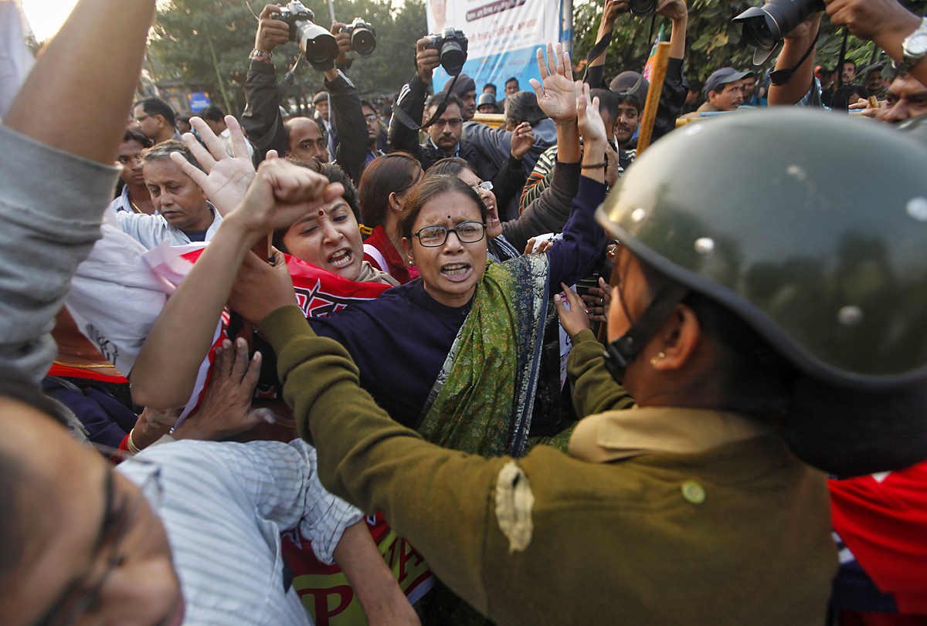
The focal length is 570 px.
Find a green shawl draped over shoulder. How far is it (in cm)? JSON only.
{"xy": [494, 366], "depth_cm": 94.5}
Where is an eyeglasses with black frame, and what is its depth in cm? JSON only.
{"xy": [443, 232], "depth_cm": 101.1}
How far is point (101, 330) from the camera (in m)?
0.666
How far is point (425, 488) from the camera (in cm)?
55.8
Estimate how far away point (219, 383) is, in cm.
80.0
